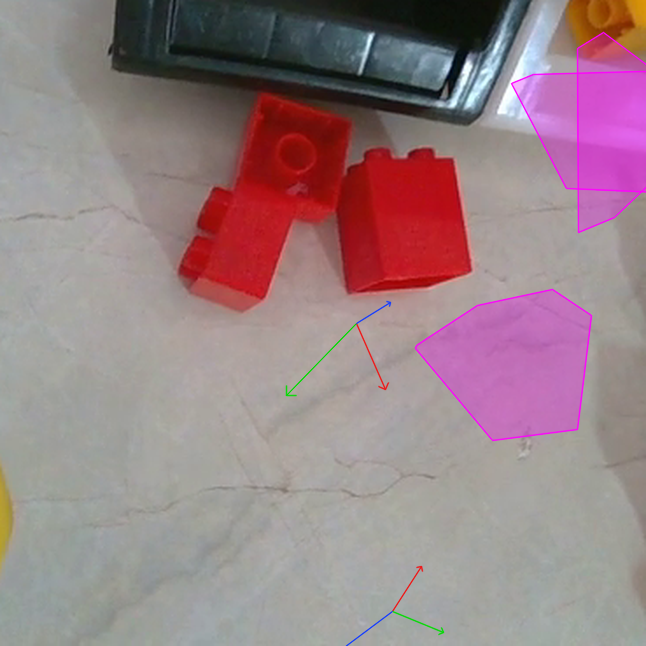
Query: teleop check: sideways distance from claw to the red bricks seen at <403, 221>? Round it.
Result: 2 cm to the right
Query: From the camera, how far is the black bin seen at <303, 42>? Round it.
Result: 21 cm
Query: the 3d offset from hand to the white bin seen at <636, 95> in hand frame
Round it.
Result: 10 cm to the right, 1 cm up, 17 cm forward
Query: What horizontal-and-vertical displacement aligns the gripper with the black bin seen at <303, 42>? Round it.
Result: 1 cm to the left, 3 cm up
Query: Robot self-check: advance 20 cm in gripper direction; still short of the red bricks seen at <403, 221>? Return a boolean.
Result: False
